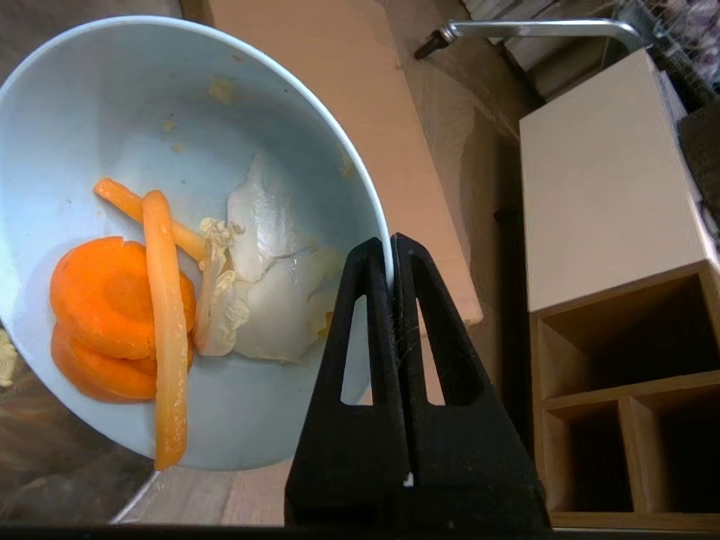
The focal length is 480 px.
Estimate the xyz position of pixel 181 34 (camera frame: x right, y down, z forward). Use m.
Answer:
(-0.044, -0.058, 0.118)

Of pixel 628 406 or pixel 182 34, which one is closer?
pixel 182 34

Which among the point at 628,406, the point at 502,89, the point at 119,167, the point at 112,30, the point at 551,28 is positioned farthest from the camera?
the point at 502,89

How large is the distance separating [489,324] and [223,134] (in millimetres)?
989

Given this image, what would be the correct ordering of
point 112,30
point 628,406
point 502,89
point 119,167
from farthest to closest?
point 502,89 > point 628,406 > point 119,167 > point 112,30

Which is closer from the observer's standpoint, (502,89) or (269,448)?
(269,448)

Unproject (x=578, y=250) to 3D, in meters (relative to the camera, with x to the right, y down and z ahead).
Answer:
(0.424, -0.038, 0.950)

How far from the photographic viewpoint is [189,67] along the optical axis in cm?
13.0

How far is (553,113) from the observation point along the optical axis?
1220mm

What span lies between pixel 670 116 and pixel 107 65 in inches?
44.42

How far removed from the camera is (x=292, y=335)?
16.2cm

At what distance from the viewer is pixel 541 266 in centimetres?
100.2

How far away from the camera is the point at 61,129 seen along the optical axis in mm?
134

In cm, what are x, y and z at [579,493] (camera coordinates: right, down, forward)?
(36.6, 37.5, 81.1)

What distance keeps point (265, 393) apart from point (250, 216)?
6.0 centimetres

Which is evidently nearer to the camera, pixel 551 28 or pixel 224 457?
pixel 224 457

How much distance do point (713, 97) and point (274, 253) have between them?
1414 mm

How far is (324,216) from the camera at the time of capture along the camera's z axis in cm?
15.2

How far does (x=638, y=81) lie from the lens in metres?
1.05

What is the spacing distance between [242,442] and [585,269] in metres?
0.89

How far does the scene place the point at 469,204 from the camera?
119.1 cm

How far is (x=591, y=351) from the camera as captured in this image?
1005 millimetres

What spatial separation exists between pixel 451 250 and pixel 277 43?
0.47 m
